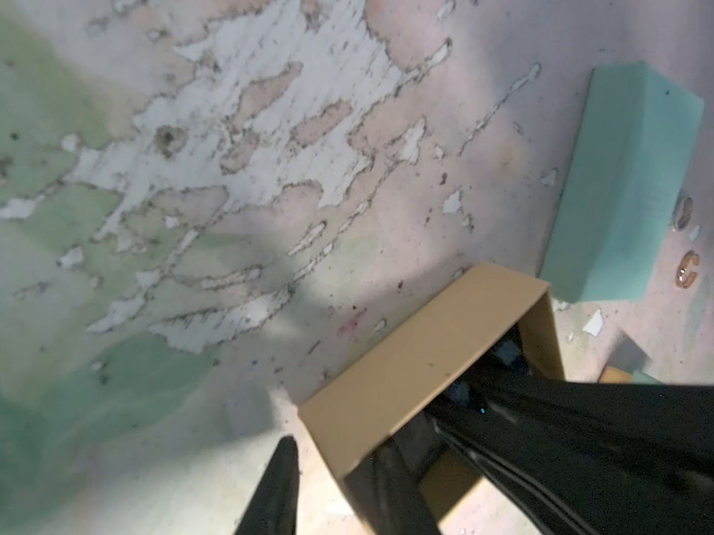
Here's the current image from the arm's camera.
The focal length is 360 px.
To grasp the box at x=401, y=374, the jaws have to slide right.
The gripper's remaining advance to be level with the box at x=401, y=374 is 0.4 in.
